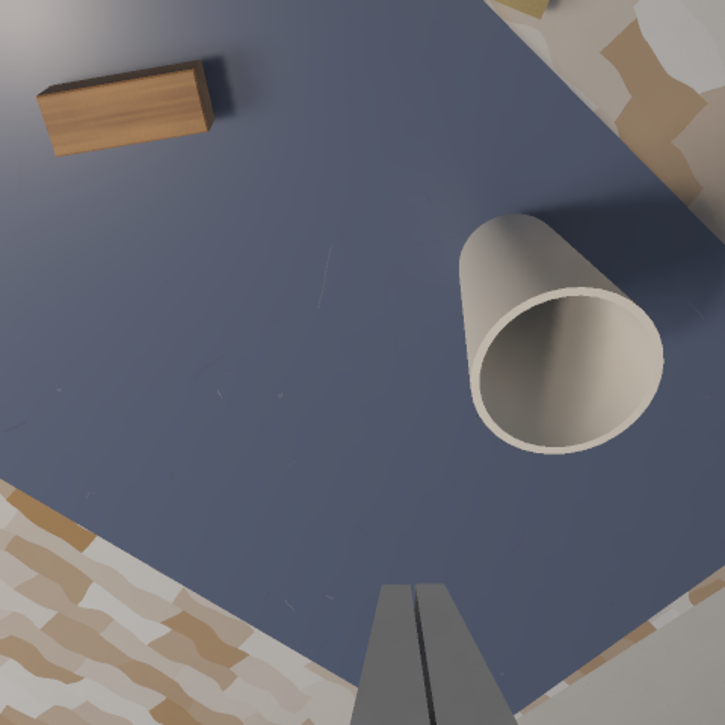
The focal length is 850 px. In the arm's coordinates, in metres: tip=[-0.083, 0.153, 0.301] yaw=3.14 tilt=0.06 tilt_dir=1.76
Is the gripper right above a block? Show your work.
Block: pixel (127, 107)
Where the gripper would land: (354, 137)
Offset right in the image ≈ -0.086 m
Offset up in the image ≈ 0.018 m
Image right, in the arm's axes = (cos(yaw), sin(yaw)) = (cos(3.14), sin(3.14)) = (-1.000, 0.002)
Image up, in the arm's axes = (-sin(yaw), cos(yaw)) = (-0.002, -1.000)
Move = offset right × image right + offset up × image up = -0.086 × (-1.000, 0.002) + 0.018 × (-0.002, -1.000) = (0.086, -0.018) m
Target = tip + move = (-0.083, 0.153) + (0.086, -0.018) = (0.003, 0.135) m
Length of the move = √(0.086² + (-0.018)²) = 0.088 m
Lined up (within 0.02 m)? 0.088 ≥ 0.02, so no
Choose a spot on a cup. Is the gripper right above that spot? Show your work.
Cup: pixel (555, 346)
Where the gripper would land: (354, 137)
Offset right in the image ≈ 0.081 m
Offset up in the image ≈ -0.078 m
Image right, in the arm's axes = (cos(yaw), sin(yaw)) = (cos(3.14), sin(3.14)) = (-1.000, 0.002)
Image up, in the arm's axes = (-sin(yaw), cos(yaw)) = (-0.002, -1.000)
Move = offset right × image right + offset up × image up = 0.081 × (-1.000, 0.002) + (-0.078) × (-0.002, -1.000) = (-0.081, 0.078) m
Target = tip + move = (-0.083, 0.153) + (-0.081, 0.078) = (-0.164, 0.231) m
Length of the move = √((-0.081)² + 0.078²) = 0.112 m
Lined up (within 0.02 m)? 0.112 ≥ 0.02, so no
